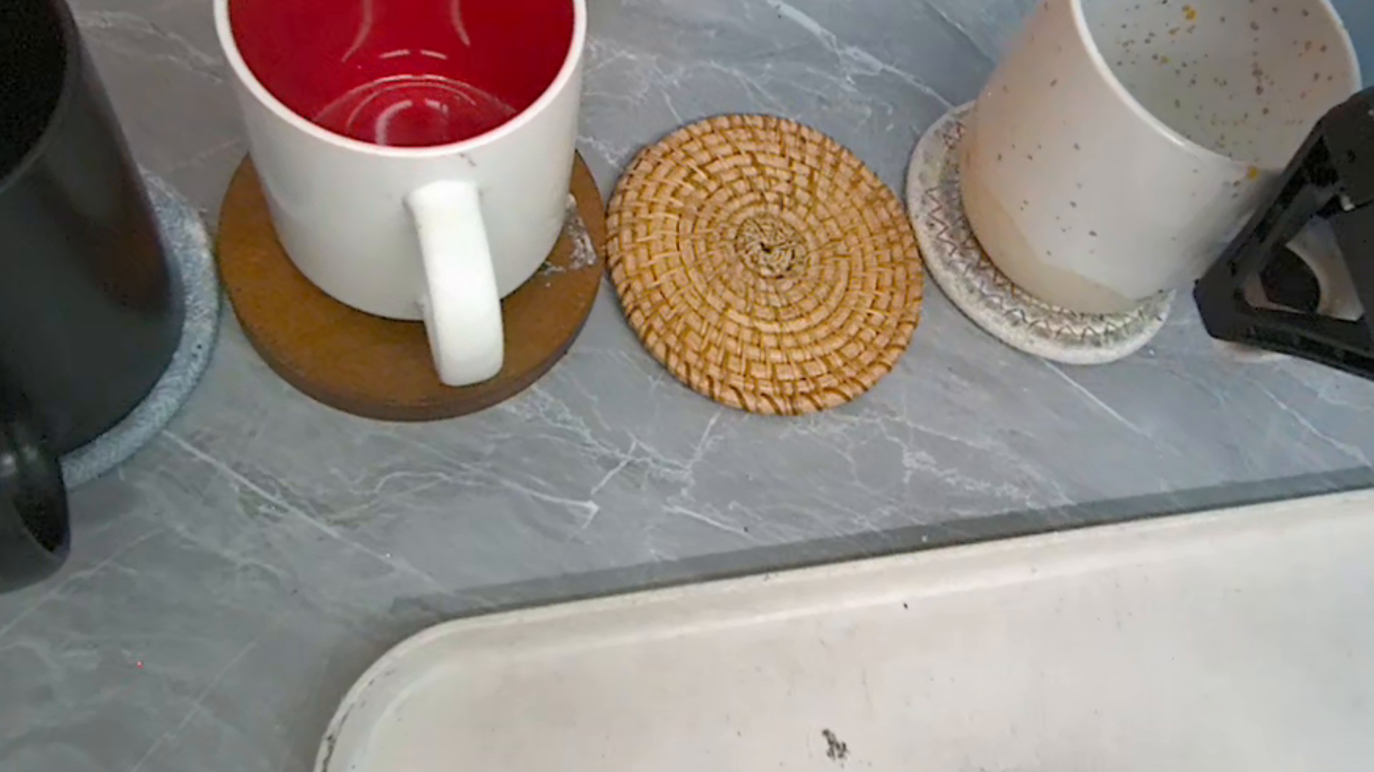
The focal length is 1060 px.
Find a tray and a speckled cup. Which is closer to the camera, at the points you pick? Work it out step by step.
Tray: at (1363, 681), depth ≈ 33.2 cm
Speckled cup: at (1128, 139), depth ≈ 27.4 cm
Depths: 27.4 < 33.2
Closer to the camera: speckled cup
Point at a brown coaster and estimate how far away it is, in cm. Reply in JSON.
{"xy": [330, 358], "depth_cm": 29.2}
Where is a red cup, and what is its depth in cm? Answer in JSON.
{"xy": [407, 84], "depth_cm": 30.6}
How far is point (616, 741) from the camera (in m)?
0.272
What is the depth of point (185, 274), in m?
0.299
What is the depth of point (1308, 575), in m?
0.345
